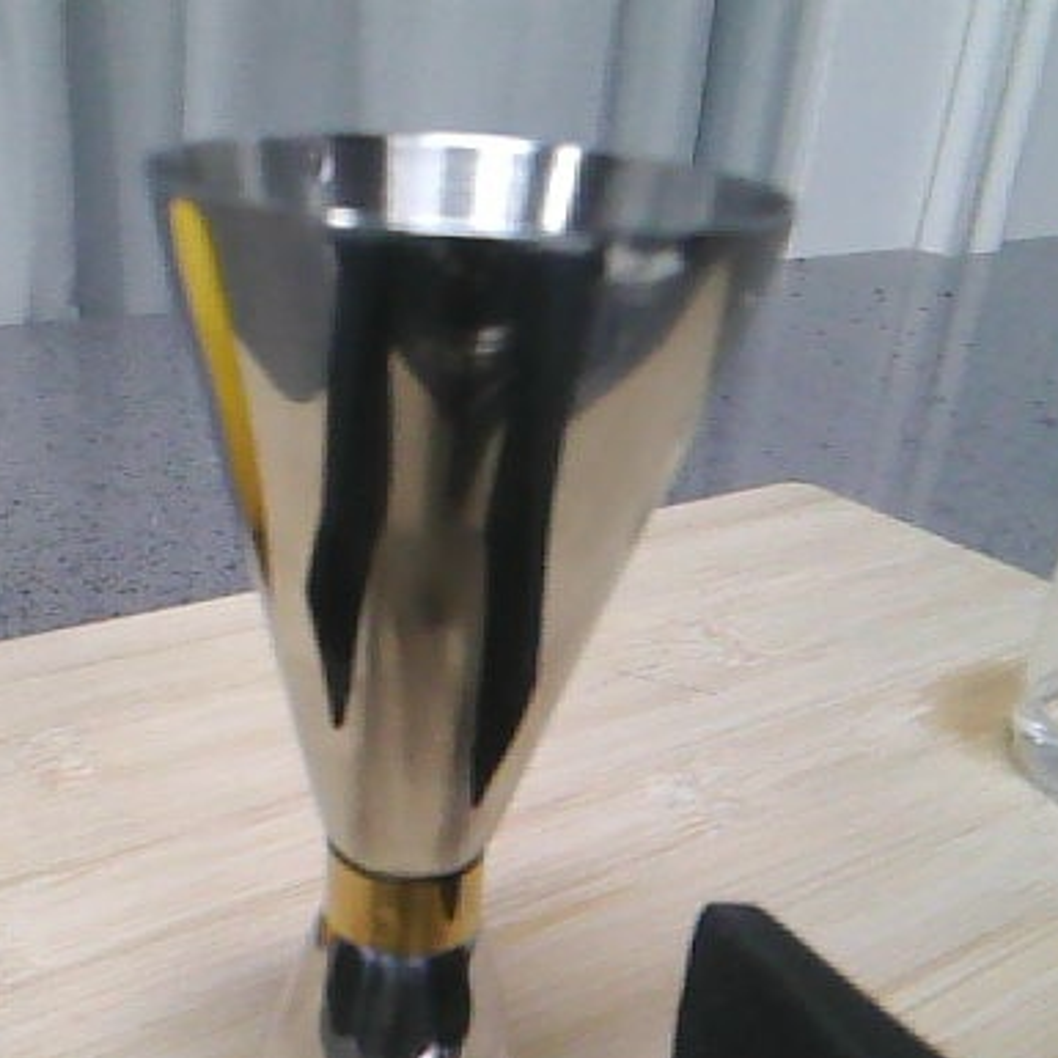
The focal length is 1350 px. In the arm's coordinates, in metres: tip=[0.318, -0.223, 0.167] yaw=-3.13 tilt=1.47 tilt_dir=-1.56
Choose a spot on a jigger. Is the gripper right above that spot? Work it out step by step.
Jigger: pixel (463, 336)
Spot straight below the gripper: (340, 988)
Gap right in the image ≈ 0.002 m
Gap up in the image ≈ -0.008 m (measured in the arm's xy plane; from this camera angle, the point appears above the landing spot)
Image right, in the arm's axes = (cos(yaw), sin(yaw)) = (cos(-3.13), sin(-3.13)) = (-1.000, -0.012)
Image up, in the arm's axes = (-sin(yaw), cos(yaw)) = (0.012, -1.000)
Move = gap right × image right + gap up × image up = 0.002 × (-1.000, -0.012) + (-0.008) × (0.012, -1.000) = (-0.002, 0.008) m
Goal = tip + move = (0.318, -0.223) + (-0.002, 0.008) = (0.316, -0.215) m
Distance to move = √((-0.002)² + 0.008²) = 0.008 m
Lined up (within 0.02 m)? 0.008 < 0.02, so yes
